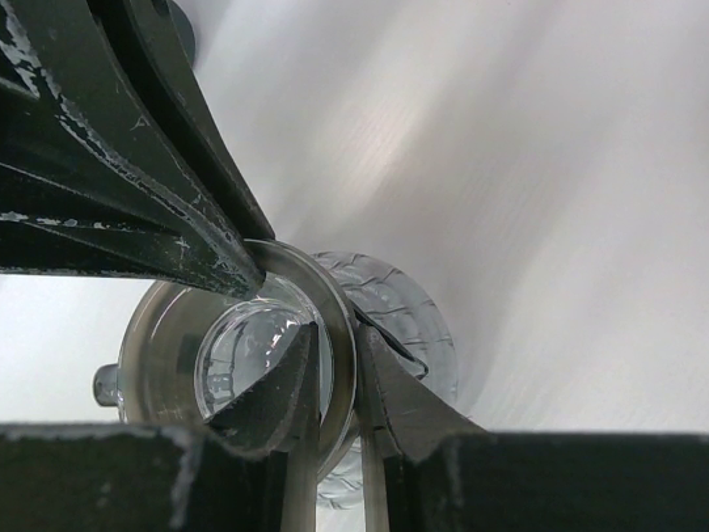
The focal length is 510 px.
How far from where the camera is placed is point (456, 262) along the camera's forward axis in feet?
0.73

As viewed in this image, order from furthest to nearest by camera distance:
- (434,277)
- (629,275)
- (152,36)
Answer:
(434,277), (629,275), (152,36)

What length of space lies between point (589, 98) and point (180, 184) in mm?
181

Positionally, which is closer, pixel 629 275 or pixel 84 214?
pixel 84 214

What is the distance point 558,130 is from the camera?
22.1 centimetres

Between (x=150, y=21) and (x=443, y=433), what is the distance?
10.3 centimetres

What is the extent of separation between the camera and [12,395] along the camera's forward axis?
29.6 cm

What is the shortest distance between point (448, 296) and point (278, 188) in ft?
0.34

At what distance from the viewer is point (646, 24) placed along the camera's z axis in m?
0.22

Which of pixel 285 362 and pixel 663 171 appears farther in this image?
pixel 663 171

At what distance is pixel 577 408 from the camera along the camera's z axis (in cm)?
19.8

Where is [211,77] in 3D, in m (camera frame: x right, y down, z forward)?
(-0.081, -0.106, 0.290)

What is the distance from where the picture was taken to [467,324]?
217mm

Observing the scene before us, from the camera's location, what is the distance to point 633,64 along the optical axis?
21.6 cm

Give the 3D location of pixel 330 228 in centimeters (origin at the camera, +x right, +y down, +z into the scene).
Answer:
(-1.1, -1.8, 24.7)

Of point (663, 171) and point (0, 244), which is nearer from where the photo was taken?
point (0, 244)

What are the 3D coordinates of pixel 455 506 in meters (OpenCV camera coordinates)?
(0.007, 0.017, 0.035)

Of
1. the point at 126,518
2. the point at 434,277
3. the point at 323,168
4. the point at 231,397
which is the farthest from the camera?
the point at 323,168

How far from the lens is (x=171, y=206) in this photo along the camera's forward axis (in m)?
0.12

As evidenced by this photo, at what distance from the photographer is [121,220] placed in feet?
0.42

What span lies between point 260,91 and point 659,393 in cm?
23.4

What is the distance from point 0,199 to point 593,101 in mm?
216

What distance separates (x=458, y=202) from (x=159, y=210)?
0.467ft
